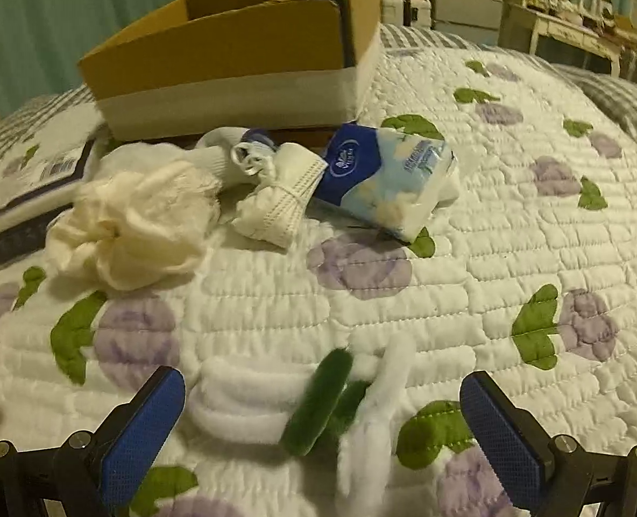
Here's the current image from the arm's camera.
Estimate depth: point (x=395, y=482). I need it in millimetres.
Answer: 103 mm
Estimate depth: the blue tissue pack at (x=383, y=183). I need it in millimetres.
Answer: 156 mm
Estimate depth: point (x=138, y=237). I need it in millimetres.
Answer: 116 mm
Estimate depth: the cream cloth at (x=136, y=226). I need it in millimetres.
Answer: 111 mm
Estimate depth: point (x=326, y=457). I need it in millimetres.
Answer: 107 mm
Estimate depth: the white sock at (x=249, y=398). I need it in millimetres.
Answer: 100 mm
